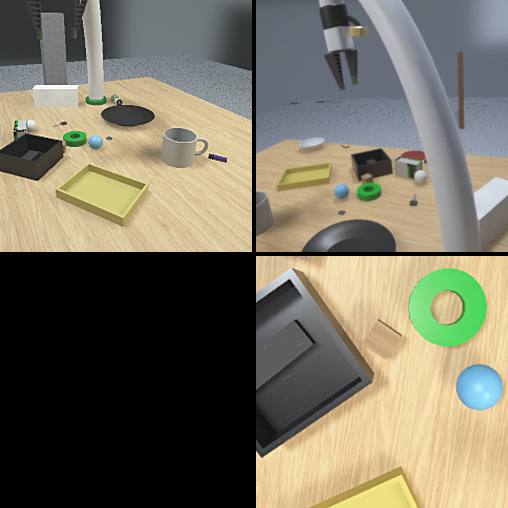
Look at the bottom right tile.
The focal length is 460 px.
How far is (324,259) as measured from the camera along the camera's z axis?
42.6 centimetres

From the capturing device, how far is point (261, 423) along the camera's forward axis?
435 millimetres

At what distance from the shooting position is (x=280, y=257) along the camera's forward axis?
0.43 metres

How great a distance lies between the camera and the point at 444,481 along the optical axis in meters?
0.46

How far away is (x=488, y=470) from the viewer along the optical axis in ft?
1.50
